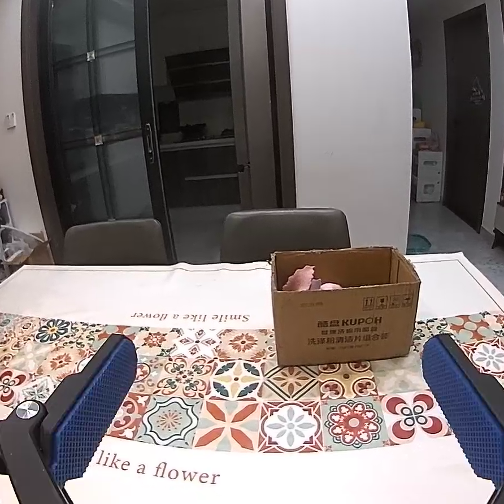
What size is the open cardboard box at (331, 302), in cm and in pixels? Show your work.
Real span ~ 23.2 cm
Edge pixels: (271, 305), (418, 300)
Apparent span = sqrt((418 - 271)**2 + (305 - 300)**2) = 147 px
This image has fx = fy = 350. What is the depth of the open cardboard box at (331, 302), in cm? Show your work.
Distance = focal length * real span / apparent span = 350 * 23.2 / 147 = 55.2 cm
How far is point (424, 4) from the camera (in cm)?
310.3
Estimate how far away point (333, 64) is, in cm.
149.0
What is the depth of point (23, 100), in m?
1.549
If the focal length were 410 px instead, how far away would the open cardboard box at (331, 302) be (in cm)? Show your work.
Distance = focal length * real span / apparent span = 410 * 23.2 / 147 = 64.7 cm
